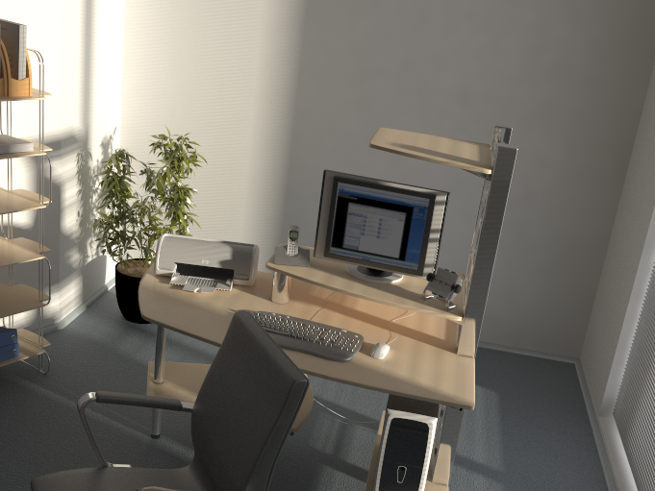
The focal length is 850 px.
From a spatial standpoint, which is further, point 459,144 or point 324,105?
point 324,105

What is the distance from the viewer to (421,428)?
3182 millimetres

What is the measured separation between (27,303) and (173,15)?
6.26 ft

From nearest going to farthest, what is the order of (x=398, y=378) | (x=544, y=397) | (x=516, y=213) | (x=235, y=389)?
1. (x=235, y=389)
2. (x=398, y=378)
3. (x=544, y=397)
4. (x=516, y=213)

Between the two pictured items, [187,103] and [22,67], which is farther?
[187,103]

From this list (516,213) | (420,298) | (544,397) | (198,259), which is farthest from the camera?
(516,213)

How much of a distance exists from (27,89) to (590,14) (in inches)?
115

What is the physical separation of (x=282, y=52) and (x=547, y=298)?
2.15 meters

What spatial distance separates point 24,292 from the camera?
14.0 ft

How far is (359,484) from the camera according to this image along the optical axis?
3.67 metres

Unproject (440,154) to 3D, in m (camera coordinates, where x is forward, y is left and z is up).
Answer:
(3.25, -0.43, 0.35)

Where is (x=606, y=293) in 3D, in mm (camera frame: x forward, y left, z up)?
(4799, -1586, -273)

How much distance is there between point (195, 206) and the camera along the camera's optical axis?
16.2 ft

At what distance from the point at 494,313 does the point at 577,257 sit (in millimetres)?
604

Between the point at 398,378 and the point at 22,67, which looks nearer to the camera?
the point at 398,378

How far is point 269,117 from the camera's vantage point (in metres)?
5.09

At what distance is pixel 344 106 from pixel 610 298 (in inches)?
73.3

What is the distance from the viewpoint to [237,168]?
5.22 meters

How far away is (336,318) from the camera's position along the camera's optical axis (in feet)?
11.5

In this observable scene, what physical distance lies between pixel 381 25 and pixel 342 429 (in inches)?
89.1

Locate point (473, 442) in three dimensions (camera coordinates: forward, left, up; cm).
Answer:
(413, -72, -97)

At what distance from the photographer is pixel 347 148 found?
16.6 ft

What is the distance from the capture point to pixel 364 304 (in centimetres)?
371
